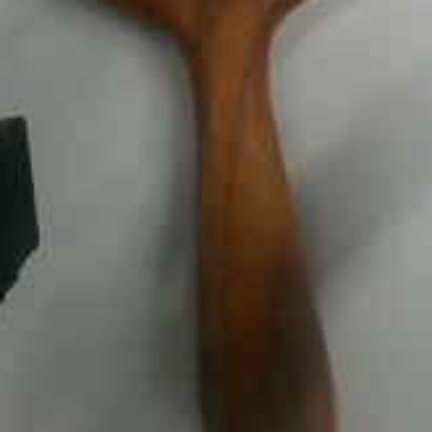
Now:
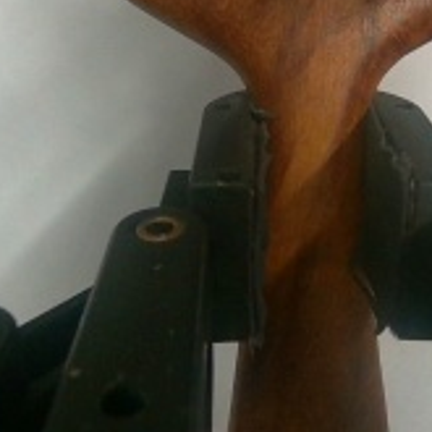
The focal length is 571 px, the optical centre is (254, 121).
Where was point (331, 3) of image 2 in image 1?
moved
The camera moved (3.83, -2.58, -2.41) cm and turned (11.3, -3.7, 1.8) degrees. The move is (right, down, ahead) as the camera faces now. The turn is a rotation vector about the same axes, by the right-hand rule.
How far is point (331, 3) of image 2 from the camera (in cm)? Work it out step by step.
In image 1: it moved, so can't triangulate
Estimated depth: about 8.2 cm
